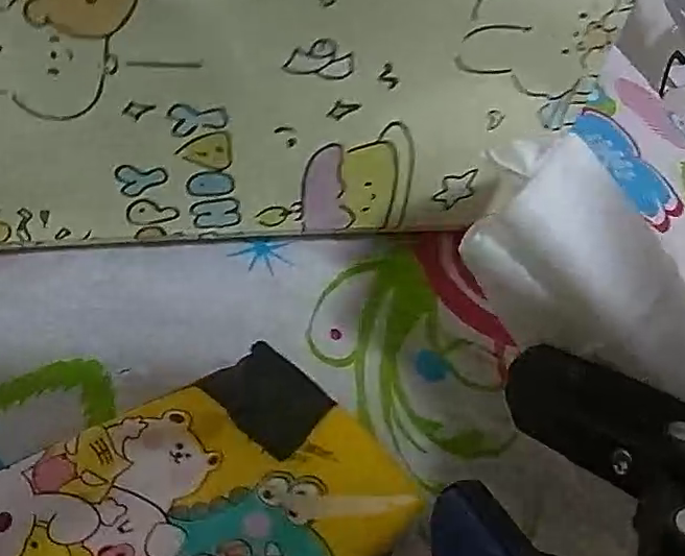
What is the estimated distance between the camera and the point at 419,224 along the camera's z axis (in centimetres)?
18.5

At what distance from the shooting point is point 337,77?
13.1 cm

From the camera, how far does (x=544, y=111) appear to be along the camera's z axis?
166 millimetres

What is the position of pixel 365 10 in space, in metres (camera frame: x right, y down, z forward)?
(0.007, -0.052, 0.118)

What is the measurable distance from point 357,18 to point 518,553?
0.324ft

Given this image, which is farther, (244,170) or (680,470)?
(244,170)

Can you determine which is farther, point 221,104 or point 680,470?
point 221,104

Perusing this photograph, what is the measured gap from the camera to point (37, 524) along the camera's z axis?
8.7cm

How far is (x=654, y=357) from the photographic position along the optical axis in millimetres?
101

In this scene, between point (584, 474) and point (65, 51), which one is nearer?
point (65, 51)

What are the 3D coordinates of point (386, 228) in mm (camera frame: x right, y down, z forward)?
(13, -14, 182)

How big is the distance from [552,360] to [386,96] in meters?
0.068

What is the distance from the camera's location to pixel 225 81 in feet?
0.395

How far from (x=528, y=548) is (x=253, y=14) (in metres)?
0.101

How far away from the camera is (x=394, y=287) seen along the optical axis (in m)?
0.181

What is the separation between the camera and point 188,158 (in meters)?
0.134

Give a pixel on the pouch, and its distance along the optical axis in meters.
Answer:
[589,264], 0.103 meters

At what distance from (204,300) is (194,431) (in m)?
0.054
